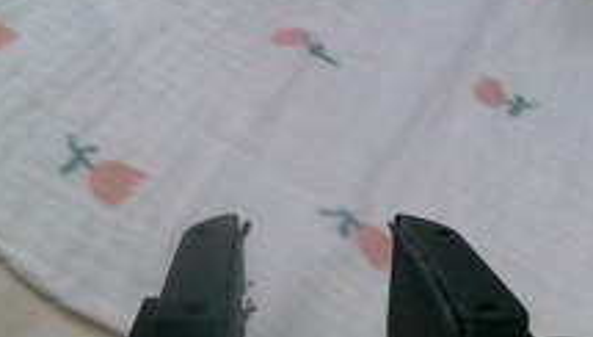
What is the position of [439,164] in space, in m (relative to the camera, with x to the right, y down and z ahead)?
(0.051, -0.001, 0.220)

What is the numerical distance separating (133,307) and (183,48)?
0.104 meters

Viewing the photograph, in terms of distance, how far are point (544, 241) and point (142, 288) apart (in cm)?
13.8

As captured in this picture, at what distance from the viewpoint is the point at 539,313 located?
0.629 ft

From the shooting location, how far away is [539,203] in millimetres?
222

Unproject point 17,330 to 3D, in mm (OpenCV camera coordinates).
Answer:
(-71, 41, 144)

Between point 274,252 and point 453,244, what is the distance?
0.091 metres

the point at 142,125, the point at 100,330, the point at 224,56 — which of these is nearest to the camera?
the point at 100,330

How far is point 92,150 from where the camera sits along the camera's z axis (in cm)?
18.4

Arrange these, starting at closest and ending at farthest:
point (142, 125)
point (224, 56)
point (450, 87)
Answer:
point (142, 125) < point (224, 56) < point (450, 87)

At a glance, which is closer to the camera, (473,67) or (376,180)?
(376,180)

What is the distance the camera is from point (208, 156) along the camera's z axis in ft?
0.637

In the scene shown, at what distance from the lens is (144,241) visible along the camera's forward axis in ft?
0.556

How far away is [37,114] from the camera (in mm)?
186

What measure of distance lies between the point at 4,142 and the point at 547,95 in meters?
0.212

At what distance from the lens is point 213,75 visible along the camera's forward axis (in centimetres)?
21.7

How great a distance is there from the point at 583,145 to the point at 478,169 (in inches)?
2.16

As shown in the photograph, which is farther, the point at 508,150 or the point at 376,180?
the point at 508,150

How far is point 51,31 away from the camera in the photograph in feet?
0.687

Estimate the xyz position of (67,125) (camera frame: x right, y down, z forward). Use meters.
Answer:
(-0.072, -0.013, 0.187)

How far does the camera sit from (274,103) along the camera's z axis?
21.6cm

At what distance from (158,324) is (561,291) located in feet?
0.543

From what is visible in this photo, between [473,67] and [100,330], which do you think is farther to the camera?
[473,67]
